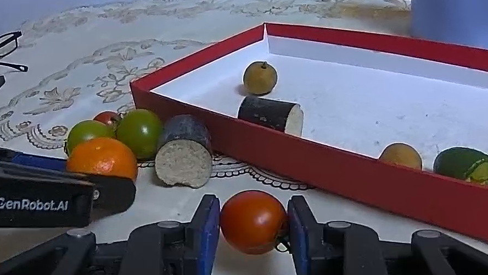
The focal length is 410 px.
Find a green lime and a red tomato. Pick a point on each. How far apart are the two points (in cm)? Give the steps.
Green lime: at (463, 163), depth ≈ 19.0 cm
Red tomato: at (252, 215), depth ≈ 13.1 cm
Difference in the image plane ≈ 10.8 cm
Depth difference = 19.0 − 13.1 = 5.9 cm
Straight-line distance = √(difference in the image plane² + depth difference²) = √(10.8² + 5.9²) = 12.3 cm
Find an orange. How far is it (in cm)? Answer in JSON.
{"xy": [100, 156], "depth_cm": 23.2}
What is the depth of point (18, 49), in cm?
65.1
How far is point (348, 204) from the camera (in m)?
0.216
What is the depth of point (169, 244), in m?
0.098
